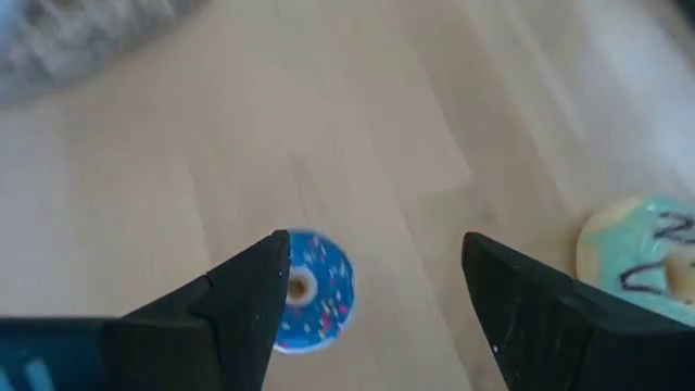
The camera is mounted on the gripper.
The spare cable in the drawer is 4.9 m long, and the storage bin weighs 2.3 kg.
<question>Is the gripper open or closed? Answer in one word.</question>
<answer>Open</answer>
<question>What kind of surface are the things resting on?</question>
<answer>A pale wooden surface</answer>
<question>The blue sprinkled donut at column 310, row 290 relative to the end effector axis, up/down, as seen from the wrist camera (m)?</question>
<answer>Down: 0.032 m</answer>
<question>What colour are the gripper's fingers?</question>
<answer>The gripper's fingers are black.</answer>
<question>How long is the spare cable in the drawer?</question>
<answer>4.9 m</answer>
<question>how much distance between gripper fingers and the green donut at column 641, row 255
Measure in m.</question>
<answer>0.140 m</answer>
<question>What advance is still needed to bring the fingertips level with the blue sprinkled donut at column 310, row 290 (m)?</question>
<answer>0.025 m</answer>
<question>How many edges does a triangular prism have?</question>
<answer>Nine edges</answer>
